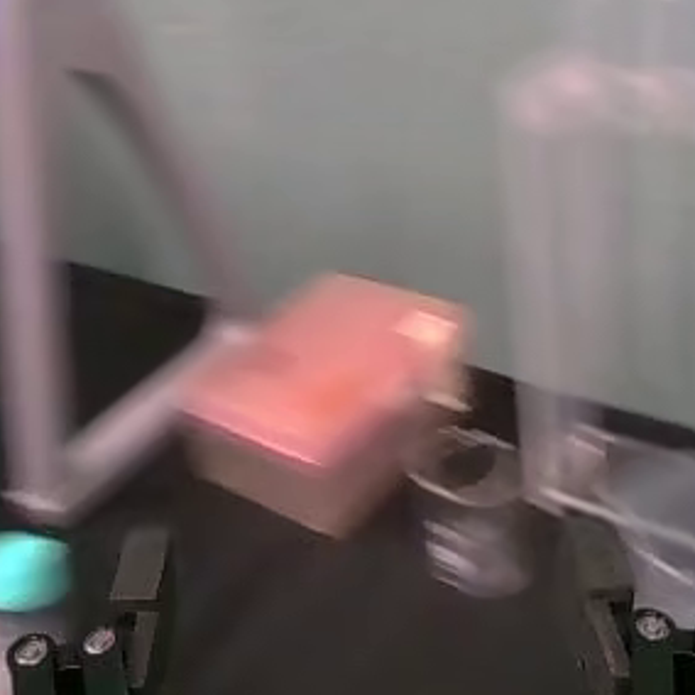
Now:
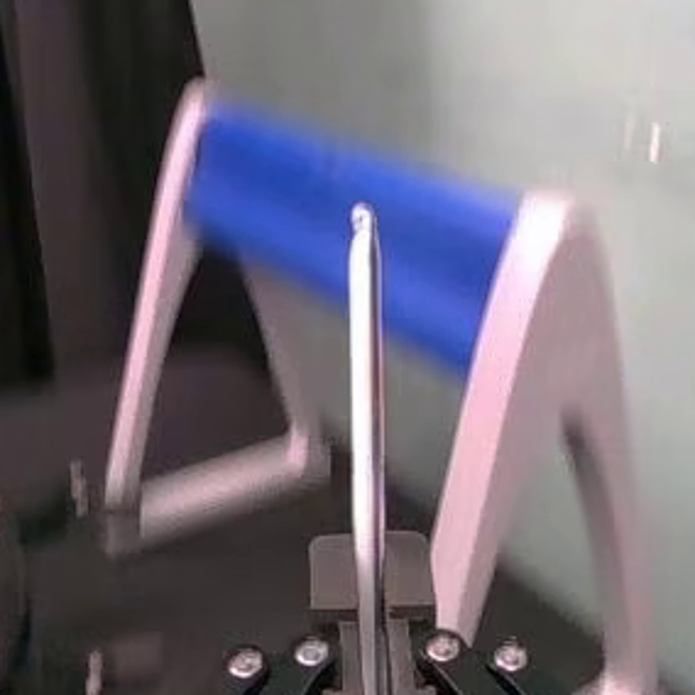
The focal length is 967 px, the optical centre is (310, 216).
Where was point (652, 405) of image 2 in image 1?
[271, 144]
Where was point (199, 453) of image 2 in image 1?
out of view
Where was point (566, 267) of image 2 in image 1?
out of view
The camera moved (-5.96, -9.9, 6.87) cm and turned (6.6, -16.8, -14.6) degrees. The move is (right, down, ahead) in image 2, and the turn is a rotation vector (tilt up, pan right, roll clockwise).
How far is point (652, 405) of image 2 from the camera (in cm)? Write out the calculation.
In image 1: (271, 144)
Lens distortion: small
With the camera's turn undone = (271, 144) rotated by (-6.6, 16.8, 14.6) degrees = (563, 284)
Disparity in y = 284 - 405 = -121 px
Pixels from centre = 284 - 216 = 68 px
Depth = (focal length * move down - pixels from centre * move ahead) / disparity = (967 * (-9.9) - 68 * 6.87) / (-121) = (-9573.3 - 467.16) / (-121) = -10040.46 / (-121) = 83.0 cm
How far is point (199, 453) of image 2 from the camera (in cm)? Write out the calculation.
In image 1: out of view, so can't triangulate
Estimated depth ≈ 71.7 cm
